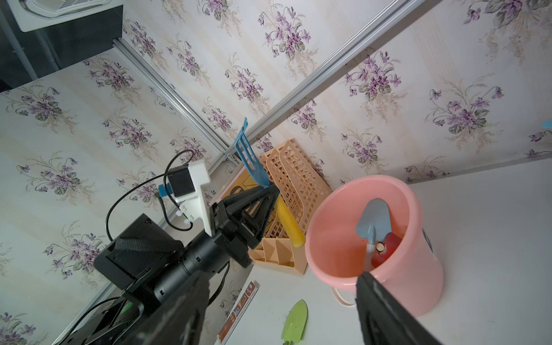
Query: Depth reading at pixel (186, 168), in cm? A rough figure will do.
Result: About 24 centimeters.
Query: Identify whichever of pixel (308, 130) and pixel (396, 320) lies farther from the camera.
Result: Pixel (308, 130).
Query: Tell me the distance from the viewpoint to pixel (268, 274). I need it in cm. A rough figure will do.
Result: About 71 centimeters.
